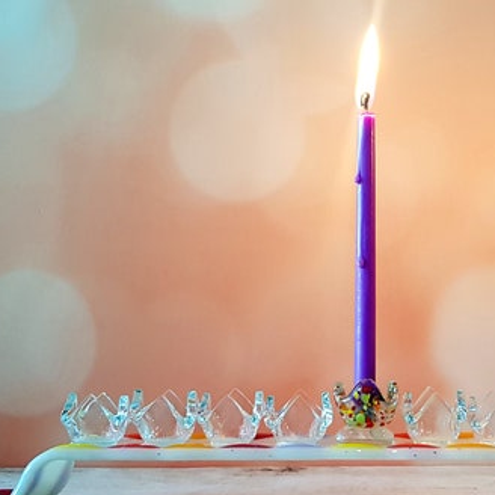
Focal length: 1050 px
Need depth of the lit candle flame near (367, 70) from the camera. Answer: Approximately 33.6cm.
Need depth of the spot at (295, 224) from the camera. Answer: Approximately 45.4cm.
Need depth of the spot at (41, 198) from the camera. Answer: Approximately 45.5cm.
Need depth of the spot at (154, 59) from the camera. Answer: Approximately 46.3cm.
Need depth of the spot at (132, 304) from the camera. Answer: Approximately 45.0cm.
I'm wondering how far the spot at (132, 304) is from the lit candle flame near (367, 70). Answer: They're about 16.8cm apart.
